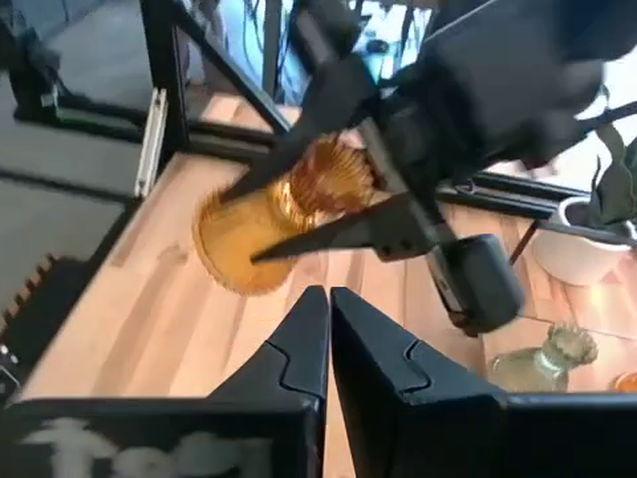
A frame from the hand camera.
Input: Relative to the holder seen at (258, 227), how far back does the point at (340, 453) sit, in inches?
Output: 7.3
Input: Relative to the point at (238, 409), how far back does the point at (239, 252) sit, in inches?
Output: 7.8
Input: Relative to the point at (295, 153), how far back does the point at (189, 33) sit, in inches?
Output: 12.9
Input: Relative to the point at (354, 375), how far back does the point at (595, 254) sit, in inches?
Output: 18.3
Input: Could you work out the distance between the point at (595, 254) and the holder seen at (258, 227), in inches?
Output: 19.4
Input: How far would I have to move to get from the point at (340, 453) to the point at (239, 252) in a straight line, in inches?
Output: 10.8
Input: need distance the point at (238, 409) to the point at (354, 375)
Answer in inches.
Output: 2.0
